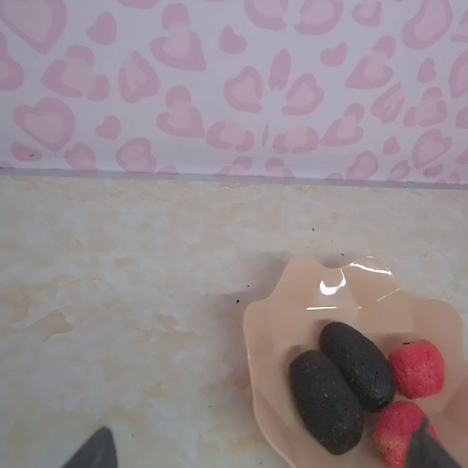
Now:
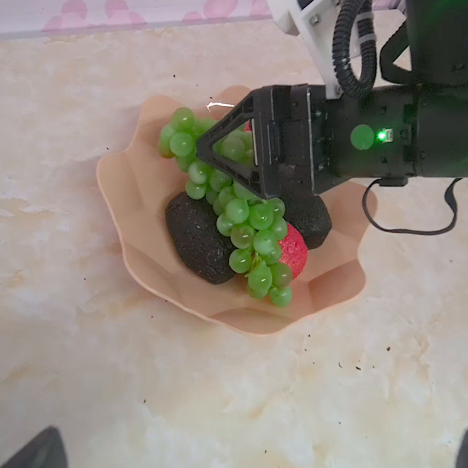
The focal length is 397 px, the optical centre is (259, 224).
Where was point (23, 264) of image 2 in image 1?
[165, 378]
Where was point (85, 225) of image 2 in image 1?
[219, 354]
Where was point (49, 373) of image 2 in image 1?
out of view
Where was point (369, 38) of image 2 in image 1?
moved
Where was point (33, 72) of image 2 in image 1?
[203, 210]
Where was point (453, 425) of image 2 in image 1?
out of view
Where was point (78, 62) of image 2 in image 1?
[238, 206]
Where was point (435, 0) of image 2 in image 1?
moved
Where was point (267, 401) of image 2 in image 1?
out of view
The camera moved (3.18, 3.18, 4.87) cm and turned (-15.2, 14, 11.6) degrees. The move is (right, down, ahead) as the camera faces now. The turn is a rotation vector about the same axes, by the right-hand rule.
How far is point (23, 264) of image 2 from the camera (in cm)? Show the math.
Match in image 1: (165, 378)
Lens distortion: small, but non-square pixels can throw off triangulation
Depth ≈ 33.5 cm
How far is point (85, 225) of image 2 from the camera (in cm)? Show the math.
Match in image 1: (219, 354)
Lens distortion: small, but non-square pixels can throw off triangulation
Depth ≈ 36.8 cm
